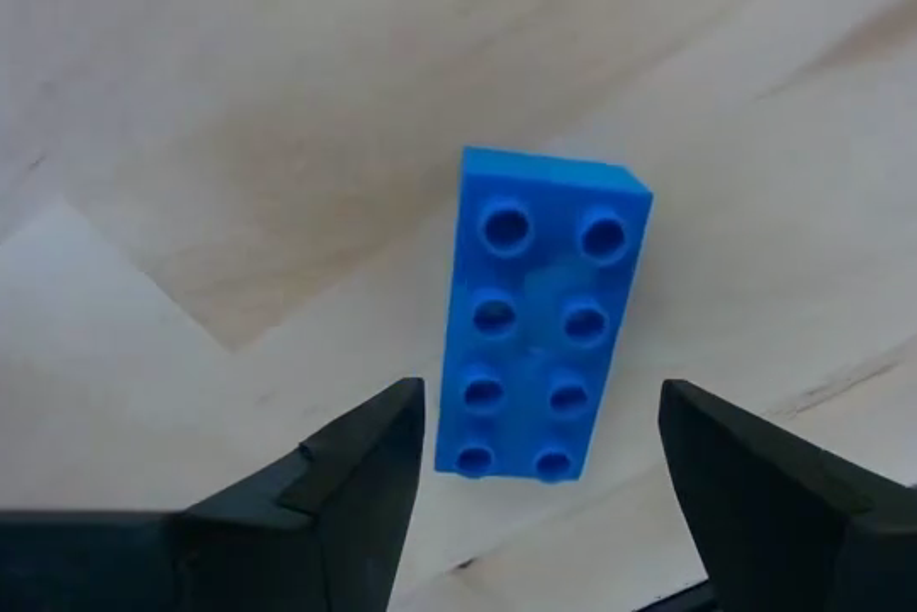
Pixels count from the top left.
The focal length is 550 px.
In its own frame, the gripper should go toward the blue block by 0.3 cm left and 2.1 cm up.
